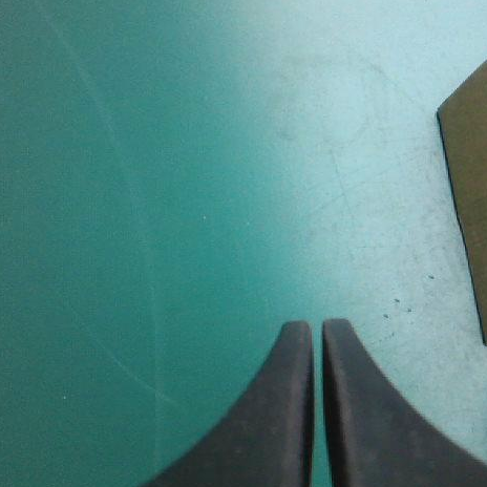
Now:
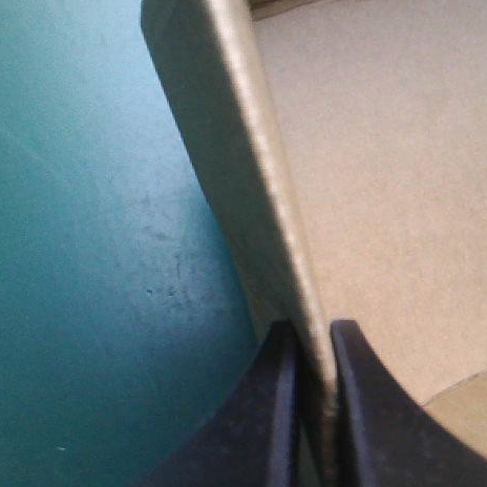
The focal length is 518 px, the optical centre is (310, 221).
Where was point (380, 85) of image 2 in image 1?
out of view
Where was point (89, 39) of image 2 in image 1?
[461, 25]
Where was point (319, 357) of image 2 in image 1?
moved
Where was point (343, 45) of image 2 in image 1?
out of view
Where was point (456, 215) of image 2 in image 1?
out of view
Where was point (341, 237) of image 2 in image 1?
out of view
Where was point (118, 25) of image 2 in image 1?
[479, 16]
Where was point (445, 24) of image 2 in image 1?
out of view
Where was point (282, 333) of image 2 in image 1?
on the gripper
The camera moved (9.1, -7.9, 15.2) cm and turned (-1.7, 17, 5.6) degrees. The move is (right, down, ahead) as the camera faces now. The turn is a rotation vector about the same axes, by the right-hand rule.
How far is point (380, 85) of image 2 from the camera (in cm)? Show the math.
Match in image 1: out of view, so can't triangulate
Estimated depth ~ 19.4 cm
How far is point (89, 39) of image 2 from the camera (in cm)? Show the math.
Match in image 1: (461, 25)
Lens distortion: small
With the camera's turn undone = (461, 25) rotated by (1.7, -17, -5.6) degrees = (284, 8)
Disparity in x = 284 - 89 = 195 px
Pixels from centre = 284 - 310 = -26 px
Depth = (focal length * move right - pixels from centre * move ahead) / disparity = (518 * 9.1 - (-26) * 15.2) / 195 = (4713.8 - (-395.2)) / 195 = 5109 / 195 = 26.2 cm
